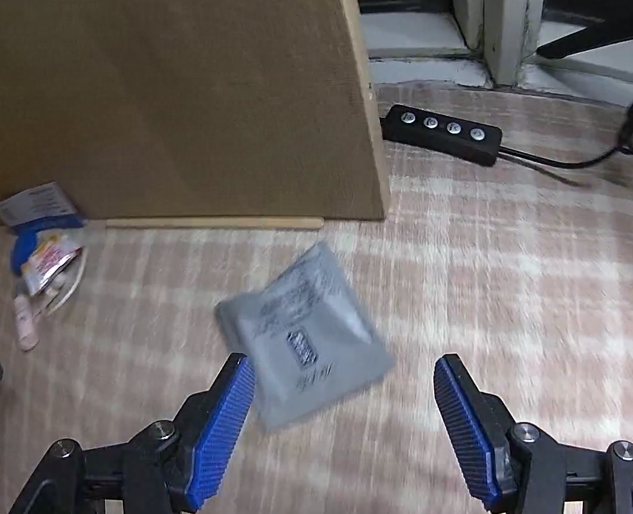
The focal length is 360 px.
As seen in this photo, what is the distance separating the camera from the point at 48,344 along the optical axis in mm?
245

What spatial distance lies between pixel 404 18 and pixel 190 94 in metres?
0.174

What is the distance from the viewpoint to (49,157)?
0.200 m

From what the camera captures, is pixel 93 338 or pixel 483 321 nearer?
pixel 483 321

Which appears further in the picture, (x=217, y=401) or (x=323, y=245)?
(x=323, y=245)

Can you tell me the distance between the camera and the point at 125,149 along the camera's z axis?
17.9 centimetres

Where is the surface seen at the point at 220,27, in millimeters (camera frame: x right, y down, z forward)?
(-36, -84, 108)

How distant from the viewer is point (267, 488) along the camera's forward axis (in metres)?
0.157

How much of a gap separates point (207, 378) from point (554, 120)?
0.264m

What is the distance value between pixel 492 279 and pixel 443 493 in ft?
0.352

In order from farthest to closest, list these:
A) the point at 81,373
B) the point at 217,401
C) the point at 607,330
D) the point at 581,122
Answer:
the point at 81,373, the point at 581,122, the point at 607,330, the point at 217,401

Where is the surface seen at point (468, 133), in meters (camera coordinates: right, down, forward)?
(0.083, -0.069, 0.177)

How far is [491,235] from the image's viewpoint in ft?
0.554

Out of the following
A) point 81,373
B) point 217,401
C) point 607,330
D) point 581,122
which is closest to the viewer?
point 217,401

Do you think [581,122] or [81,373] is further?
[81,373]

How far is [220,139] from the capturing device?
0.160 meters

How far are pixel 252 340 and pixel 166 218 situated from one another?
0.113 metres

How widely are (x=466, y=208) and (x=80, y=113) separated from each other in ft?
0.726

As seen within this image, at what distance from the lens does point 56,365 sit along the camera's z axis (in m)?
0.234

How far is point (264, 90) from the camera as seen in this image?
0.131m

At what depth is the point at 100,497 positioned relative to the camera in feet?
0.188

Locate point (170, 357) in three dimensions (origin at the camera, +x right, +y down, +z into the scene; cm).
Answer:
(-9.0, 6.1, 20.1)

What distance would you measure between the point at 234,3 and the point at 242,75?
0.103 feet
